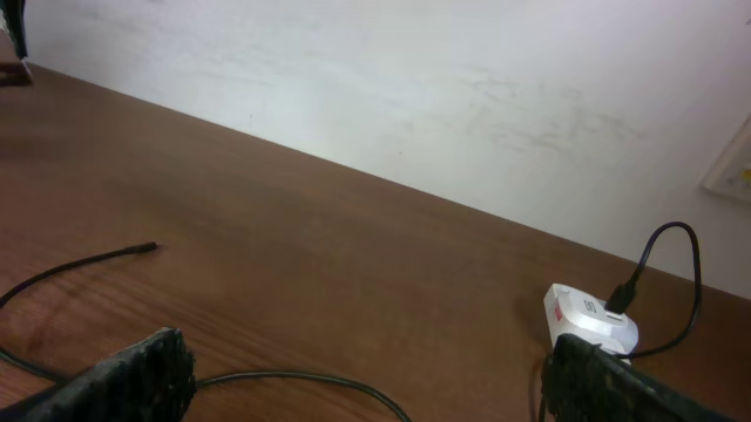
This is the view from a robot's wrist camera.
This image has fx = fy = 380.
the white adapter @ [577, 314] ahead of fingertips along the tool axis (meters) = 0.20
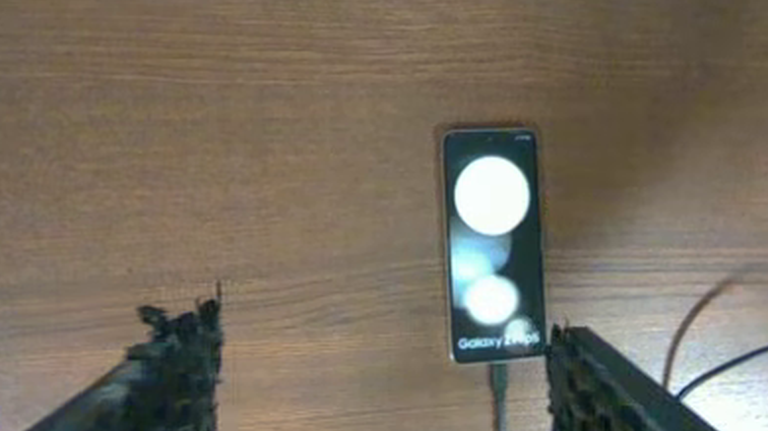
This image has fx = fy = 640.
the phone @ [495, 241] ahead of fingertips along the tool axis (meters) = 0.31
